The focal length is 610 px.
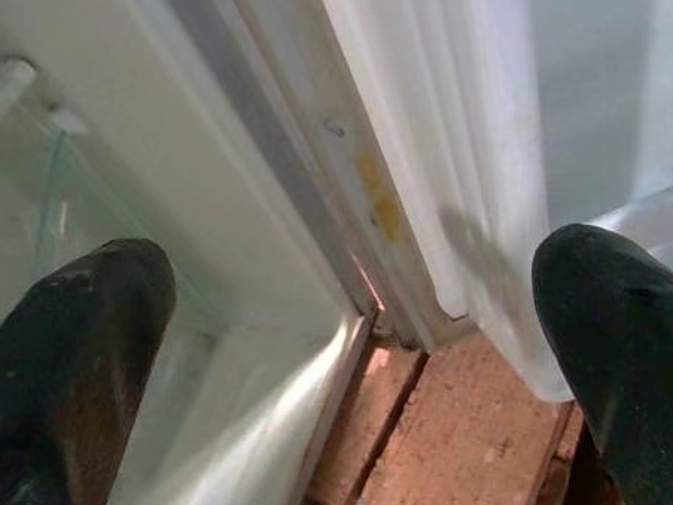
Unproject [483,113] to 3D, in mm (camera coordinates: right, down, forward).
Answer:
(35, -33, 143)

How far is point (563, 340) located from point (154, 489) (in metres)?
0.34

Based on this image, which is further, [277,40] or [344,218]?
[344,218]

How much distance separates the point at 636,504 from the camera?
3.01 inches

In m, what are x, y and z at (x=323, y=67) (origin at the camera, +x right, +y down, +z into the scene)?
(-0.005, -0.068, 0.221)

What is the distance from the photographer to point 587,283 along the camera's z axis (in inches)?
3.27

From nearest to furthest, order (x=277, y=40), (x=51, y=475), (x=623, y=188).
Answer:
(x=51, y=475), (x=277, y=40), (x=623, y=188)

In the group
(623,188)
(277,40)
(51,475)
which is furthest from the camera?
(623,188)

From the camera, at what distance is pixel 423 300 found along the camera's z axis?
35.5 centimetres

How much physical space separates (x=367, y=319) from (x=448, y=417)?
80 mm

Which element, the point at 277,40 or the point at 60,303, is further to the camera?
the point at 277,40

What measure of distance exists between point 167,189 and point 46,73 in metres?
0.08

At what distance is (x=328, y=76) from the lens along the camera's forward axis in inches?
8.84

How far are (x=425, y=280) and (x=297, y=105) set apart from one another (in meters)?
0.14

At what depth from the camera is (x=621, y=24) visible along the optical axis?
23.1 cm

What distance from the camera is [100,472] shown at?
0.239ft

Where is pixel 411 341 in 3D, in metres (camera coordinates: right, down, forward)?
(0.049, 0.058, 0.398)

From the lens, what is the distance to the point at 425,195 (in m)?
0.23

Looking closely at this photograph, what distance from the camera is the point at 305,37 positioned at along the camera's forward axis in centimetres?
21.1

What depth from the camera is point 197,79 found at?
0.23 meters

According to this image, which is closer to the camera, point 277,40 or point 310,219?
point 277,40

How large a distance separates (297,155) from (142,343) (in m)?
0.19
